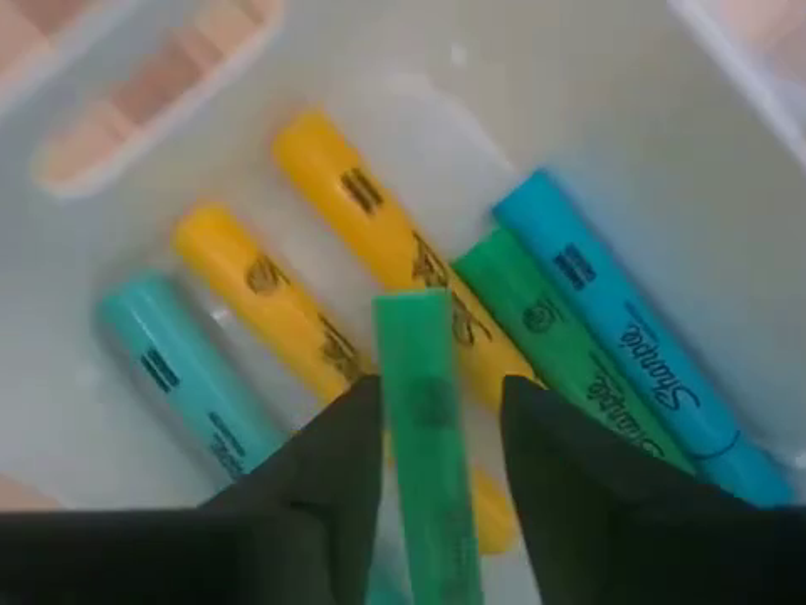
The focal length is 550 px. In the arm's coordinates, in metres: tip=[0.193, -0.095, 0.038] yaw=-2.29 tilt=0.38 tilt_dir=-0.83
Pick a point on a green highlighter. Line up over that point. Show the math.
Green highlighter: at (420, 363)
Spot straight below the gripper: (437, 389)
Offset right in the image ≈ -0.004 m
Offset up in the image ≈ 0.006 m
Image right, in the arm's axes = (cos(yaw), sin(yaw)) = (cos(-2.29), sin(-2.29)) = (-0.659, -0.752)
Image up, in the arm's axes = (-sin(yaw), cos(yaw)) = (0.752, -0.659)
Move = offset right × image right + offset up × image up = -0.004 × (-0.659, -0.752) + 0.006 × (0.752, -0.659) = (0.007, -0.001) m
New position = tip + move = (0.193, -0.095) + (0.007, -0.001) = (0.200, -0.096) m
Length of the move = √(0.007² + (-0.001)²) = 0.007 m
Lined up already (within 0.02 m)? 0.007 < 0.02, so yes
